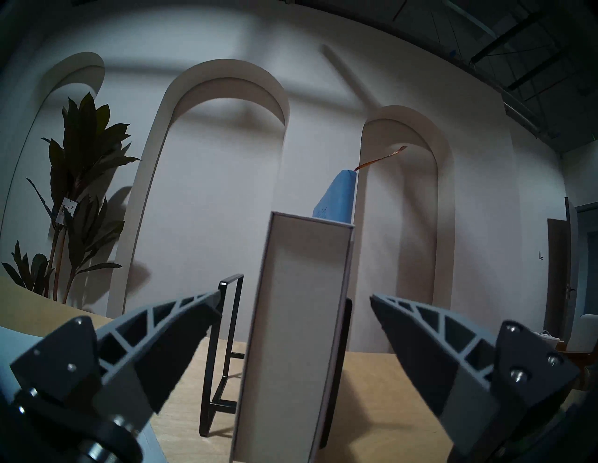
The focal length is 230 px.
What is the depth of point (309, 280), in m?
0.119
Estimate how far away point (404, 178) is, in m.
1.724
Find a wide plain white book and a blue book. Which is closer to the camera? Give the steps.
Wide plain white book: at (291, 351), depth ≈ 11.6 cm
Blue book: at (335, 206), depth ≈ 18.6 cm
Depths: 11.6 < 18.6
Closer to the camera: wide plain white book
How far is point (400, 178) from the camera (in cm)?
171.8
